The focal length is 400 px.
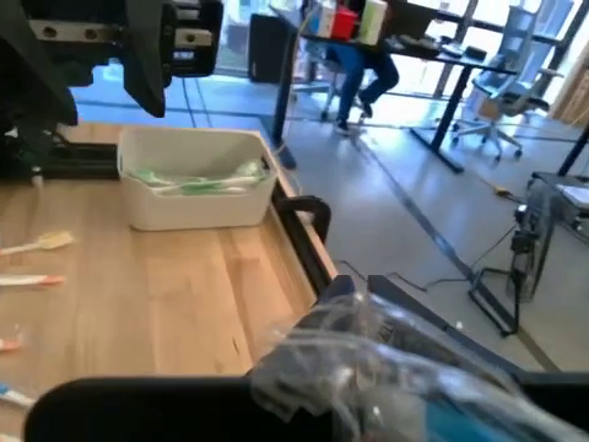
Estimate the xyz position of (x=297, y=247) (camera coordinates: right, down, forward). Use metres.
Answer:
(0.005, 0.036, 0.541)

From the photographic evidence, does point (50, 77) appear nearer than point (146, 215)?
Yes

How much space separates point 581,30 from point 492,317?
376.6 centimetres

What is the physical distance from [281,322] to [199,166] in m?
0.294

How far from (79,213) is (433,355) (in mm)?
549

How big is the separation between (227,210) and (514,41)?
11.777 ft

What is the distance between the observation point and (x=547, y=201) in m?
1.643

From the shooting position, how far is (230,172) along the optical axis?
636mm

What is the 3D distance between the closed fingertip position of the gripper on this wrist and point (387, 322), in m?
0.030

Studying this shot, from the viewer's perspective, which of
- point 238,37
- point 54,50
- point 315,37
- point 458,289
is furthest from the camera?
point 238,37

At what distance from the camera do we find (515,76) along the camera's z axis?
297.4cm

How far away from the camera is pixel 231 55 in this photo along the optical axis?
3.565 metres

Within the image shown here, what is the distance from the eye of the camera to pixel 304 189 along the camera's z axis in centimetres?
237.3

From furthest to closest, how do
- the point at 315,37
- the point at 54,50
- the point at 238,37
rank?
the point at 238,37
the point at 315,37
the point at 54,50

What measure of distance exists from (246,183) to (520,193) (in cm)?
298.2

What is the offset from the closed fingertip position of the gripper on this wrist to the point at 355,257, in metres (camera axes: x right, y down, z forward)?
(0.283, 0.159, 1.825)

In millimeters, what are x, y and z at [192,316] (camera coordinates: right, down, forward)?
(-106, 100, 425)

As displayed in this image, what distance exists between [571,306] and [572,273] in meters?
0.335

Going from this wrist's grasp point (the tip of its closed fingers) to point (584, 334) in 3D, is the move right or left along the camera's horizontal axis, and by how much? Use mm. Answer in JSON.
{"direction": "right", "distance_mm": 1362}

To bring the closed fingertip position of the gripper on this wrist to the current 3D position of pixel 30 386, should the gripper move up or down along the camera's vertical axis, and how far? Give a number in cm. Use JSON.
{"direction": "down", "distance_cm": 11.7}

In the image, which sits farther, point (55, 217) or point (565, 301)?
point (565, 301)

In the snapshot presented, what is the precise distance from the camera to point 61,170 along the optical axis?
56.8 centimetres

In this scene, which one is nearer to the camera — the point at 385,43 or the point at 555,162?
the point at 385,43

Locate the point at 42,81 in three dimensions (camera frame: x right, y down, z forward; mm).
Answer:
(-113, -63, 186)

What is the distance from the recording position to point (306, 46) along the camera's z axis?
328.3 cm

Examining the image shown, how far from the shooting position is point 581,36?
3.792m

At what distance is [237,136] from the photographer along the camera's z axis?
61.8cm
